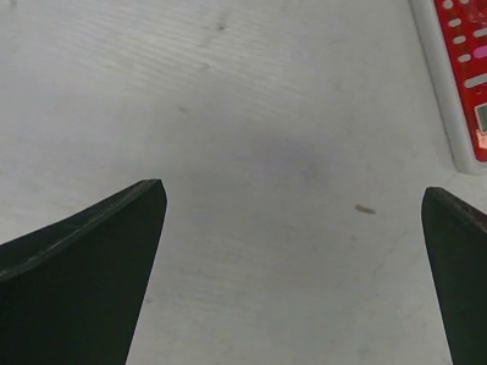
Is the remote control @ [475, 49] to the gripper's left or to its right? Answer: Right
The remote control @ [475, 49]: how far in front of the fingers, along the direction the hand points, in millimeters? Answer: 119 millimeters
